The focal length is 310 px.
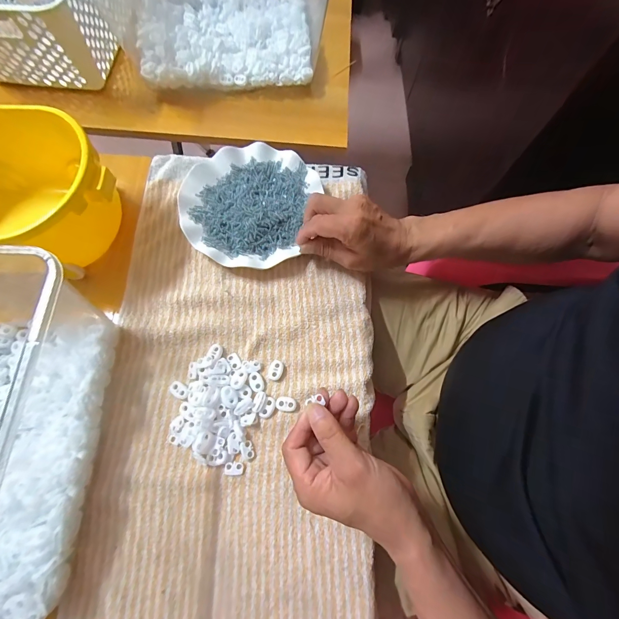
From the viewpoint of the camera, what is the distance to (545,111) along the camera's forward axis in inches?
42.50

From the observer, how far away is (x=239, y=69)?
46.6 centimetres

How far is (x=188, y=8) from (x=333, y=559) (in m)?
0.779

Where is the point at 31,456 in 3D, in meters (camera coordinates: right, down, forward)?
(-0.261, 0.138, 0.288)

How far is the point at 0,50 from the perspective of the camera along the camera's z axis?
420 mm

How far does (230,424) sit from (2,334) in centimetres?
26.5

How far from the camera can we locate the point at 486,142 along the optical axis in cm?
122.6

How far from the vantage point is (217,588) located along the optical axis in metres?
0.283

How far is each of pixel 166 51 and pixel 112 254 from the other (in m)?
0.314

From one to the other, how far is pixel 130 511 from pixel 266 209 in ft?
1.171

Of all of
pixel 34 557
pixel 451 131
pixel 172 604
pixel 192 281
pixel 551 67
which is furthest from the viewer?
pixel 451 131

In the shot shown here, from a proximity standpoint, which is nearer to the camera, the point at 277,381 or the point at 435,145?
the point at 277,381

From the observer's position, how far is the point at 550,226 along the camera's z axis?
339mm

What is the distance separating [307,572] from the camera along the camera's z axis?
0.954ft

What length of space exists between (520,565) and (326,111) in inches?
23.16

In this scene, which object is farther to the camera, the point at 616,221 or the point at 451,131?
the point at 451,131

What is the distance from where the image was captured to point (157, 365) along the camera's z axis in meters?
0.347

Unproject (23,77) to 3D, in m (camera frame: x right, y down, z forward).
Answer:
(-0.429, -0.348, 0.460)

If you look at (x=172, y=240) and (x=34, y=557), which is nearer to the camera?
(x=34, y=557)

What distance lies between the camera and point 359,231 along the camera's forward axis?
0.317 m

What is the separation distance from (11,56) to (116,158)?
0.626 feet

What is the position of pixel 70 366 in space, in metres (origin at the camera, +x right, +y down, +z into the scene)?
(-0.234, 0.056, 0.300)

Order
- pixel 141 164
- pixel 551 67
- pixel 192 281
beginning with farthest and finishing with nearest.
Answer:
1. pixel 551 67
2. pixel 141 164
3. pixel 192 281
